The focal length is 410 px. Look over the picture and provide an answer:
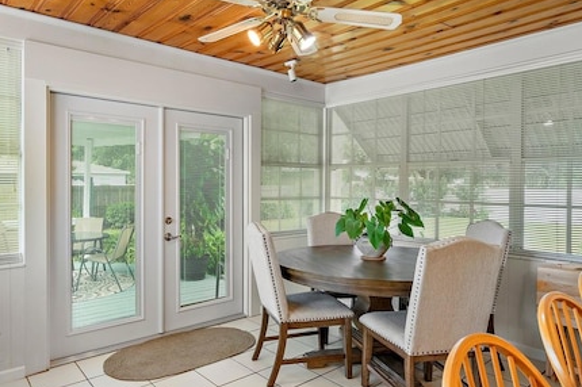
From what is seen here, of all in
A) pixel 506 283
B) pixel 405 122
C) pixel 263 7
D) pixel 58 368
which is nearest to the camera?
pixel 263 7

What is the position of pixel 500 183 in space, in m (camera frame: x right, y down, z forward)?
(1.68, -0.08, 3.45)

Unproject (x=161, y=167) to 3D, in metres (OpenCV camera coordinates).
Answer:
(-1.08, -0.22, 3.32)

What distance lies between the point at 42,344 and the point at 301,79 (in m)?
3.39

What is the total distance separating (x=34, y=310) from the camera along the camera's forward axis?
2637 millimetres

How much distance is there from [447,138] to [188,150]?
230cm

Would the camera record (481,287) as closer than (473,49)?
Yes

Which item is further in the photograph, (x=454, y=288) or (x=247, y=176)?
(x=247, y=176)

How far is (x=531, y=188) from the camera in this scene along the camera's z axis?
3302 mm

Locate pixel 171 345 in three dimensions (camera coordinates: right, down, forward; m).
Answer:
(-0.96, 1.21, 3.17)

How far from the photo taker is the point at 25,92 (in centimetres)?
258

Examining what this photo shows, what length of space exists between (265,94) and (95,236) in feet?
7.00

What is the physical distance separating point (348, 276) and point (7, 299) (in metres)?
2.20

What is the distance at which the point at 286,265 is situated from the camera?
2.69 meters

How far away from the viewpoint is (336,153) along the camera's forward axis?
469 cm

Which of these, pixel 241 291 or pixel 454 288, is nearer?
pixel 454 288

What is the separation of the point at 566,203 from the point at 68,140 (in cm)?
366

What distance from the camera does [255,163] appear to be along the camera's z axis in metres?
3.94

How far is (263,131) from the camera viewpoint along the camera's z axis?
163 inches

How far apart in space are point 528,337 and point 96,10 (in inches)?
153

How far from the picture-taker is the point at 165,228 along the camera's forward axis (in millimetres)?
3371

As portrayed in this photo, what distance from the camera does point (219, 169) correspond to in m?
3.78

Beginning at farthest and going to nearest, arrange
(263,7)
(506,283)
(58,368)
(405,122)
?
(405,122), (506,283), (58,368), (263,7)
